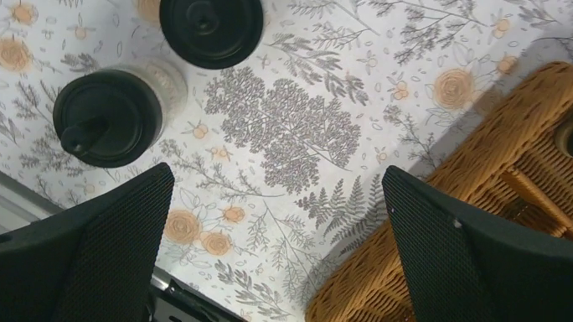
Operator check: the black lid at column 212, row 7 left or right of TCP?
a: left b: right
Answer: a: left
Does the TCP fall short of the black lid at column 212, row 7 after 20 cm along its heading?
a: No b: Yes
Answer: a: No
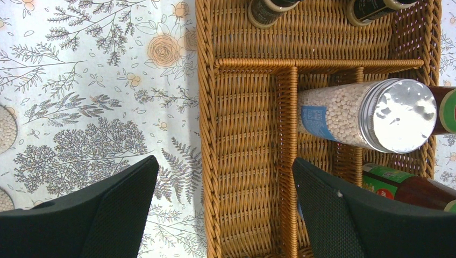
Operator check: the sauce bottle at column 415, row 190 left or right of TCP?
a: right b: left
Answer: a: right
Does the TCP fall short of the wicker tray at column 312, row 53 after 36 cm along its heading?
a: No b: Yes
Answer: a: No
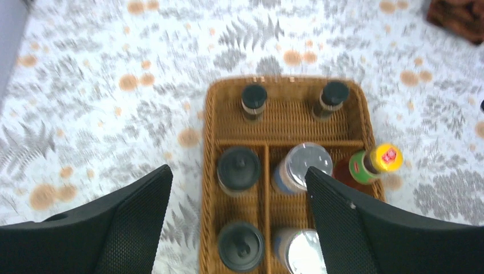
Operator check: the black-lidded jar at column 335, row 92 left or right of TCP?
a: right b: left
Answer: a: right
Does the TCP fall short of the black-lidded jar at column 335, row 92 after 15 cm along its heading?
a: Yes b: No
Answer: a: Yes
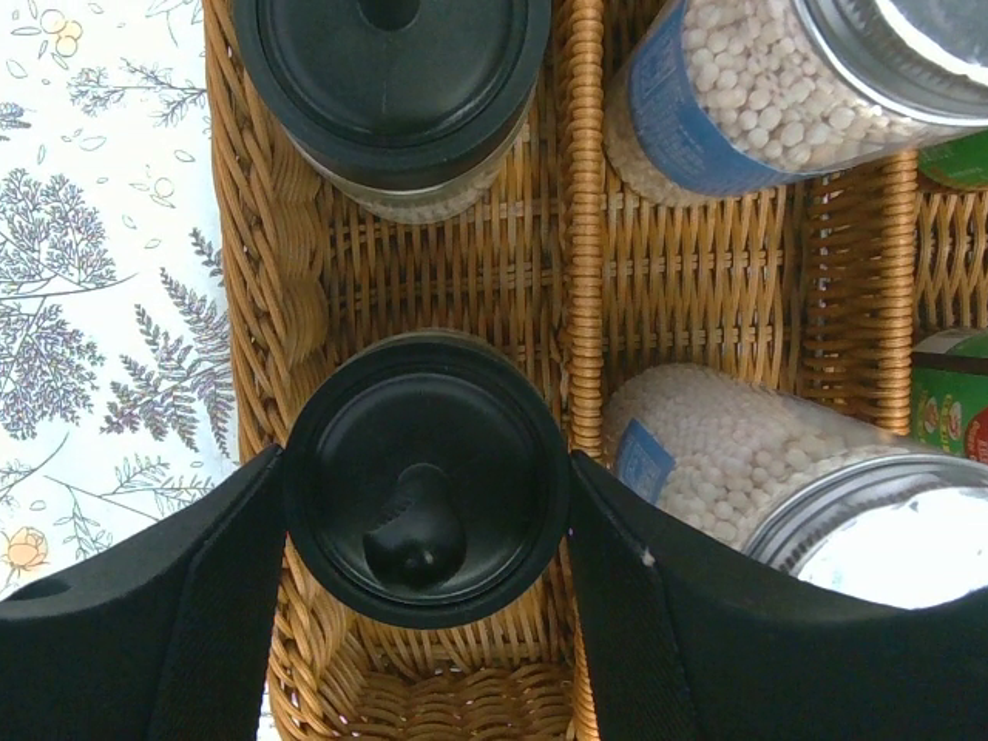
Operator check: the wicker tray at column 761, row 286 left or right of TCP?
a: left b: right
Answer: b: right
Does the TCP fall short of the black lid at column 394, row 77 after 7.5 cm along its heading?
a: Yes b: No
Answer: b: No
